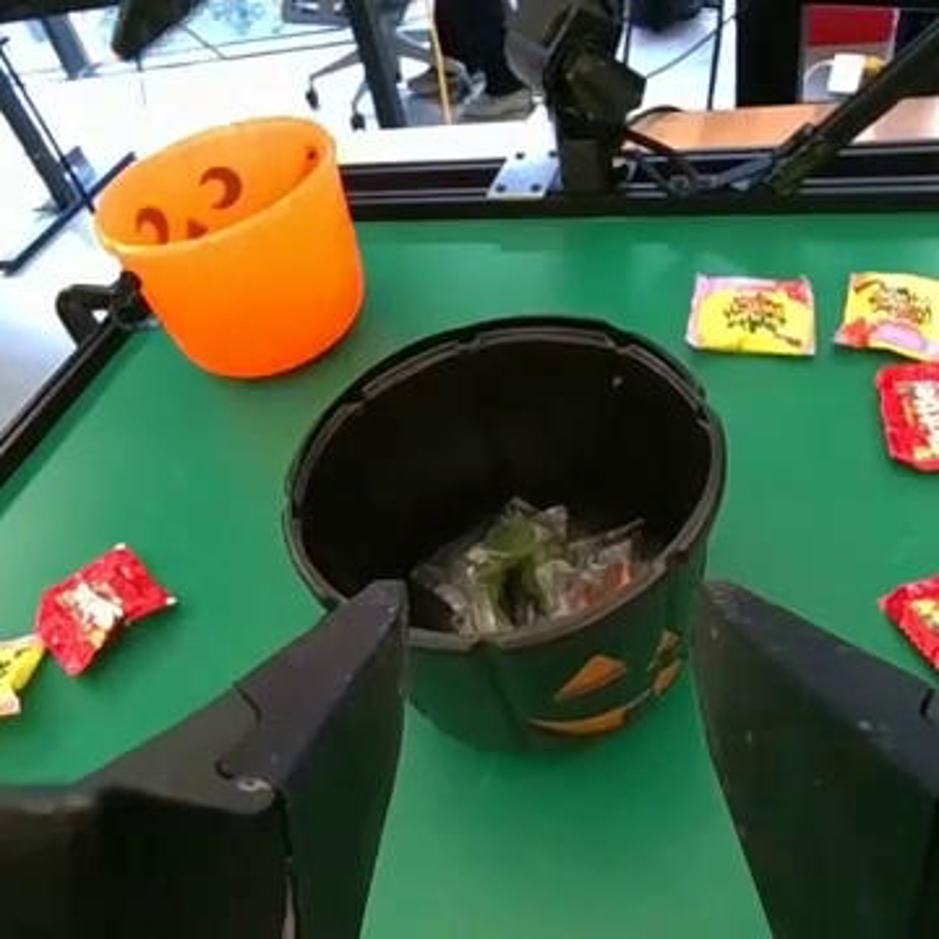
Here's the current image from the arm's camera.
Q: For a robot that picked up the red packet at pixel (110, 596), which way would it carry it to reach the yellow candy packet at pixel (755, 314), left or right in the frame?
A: right
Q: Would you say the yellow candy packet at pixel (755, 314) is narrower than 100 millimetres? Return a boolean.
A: true
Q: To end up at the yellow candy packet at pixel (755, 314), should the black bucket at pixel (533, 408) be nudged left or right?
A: right
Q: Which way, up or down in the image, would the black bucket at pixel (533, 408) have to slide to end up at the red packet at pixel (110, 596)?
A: down
